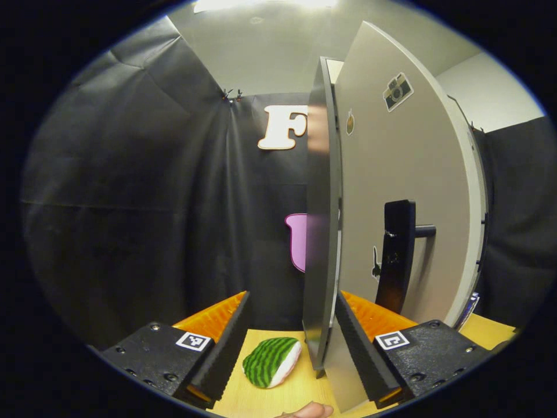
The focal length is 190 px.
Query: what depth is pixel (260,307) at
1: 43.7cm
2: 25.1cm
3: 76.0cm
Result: 3: 76.0cm
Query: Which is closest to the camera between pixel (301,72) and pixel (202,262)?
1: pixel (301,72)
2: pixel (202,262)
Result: 2: pixel (202,262)
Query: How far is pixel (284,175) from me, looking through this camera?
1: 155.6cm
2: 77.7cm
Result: 2: 77.7cm
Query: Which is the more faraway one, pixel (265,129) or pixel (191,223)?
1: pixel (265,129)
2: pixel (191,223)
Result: 1: pixel (265,129)
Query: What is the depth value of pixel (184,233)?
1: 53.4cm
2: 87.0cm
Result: 1: 53.4cm
